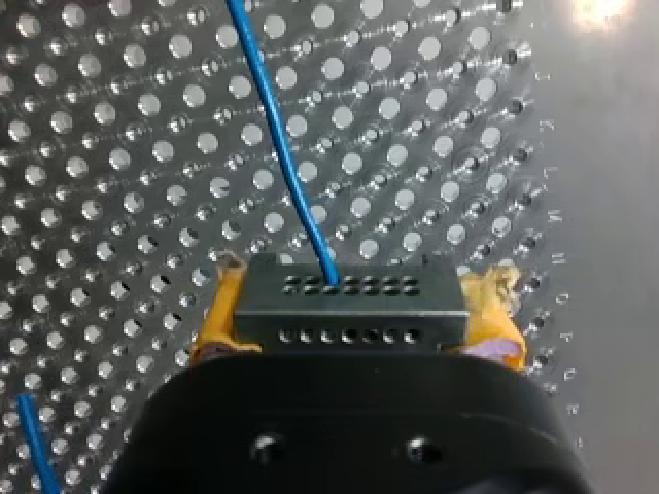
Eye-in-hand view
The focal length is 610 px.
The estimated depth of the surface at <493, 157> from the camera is 264mm.
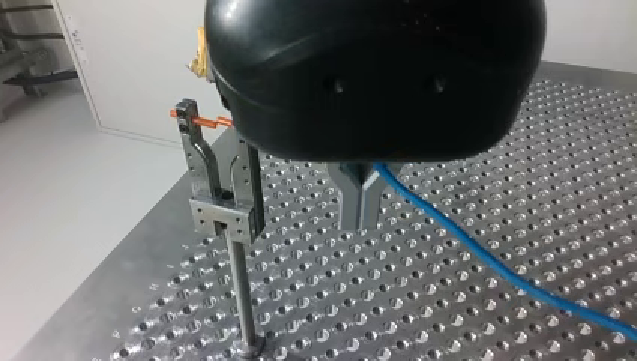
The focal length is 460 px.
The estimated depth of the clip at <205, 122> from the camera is 181mm.
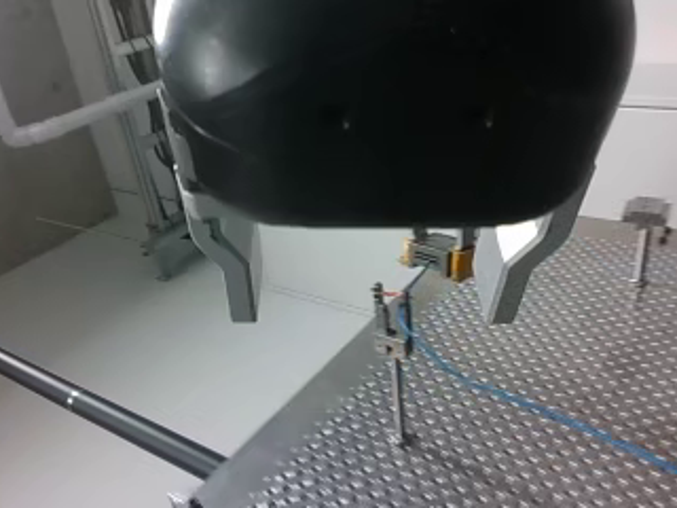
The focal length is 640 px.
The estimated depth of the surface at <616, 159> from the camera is 1298mm.
